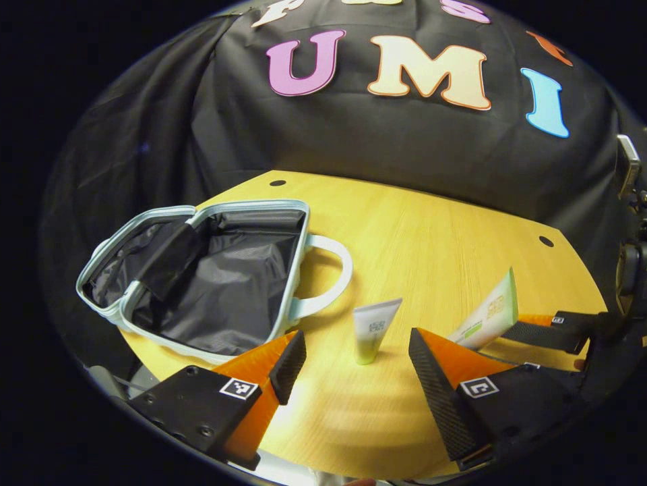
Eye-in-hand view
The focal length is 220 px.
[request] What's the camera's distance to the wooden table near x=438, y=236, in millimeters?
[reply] That's 392 mm.
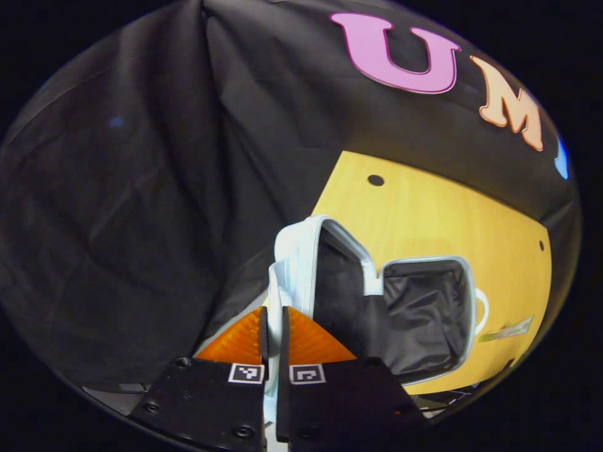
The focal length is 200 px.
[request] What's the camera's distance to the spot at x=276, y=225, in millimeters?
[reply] That's 1039 mm.
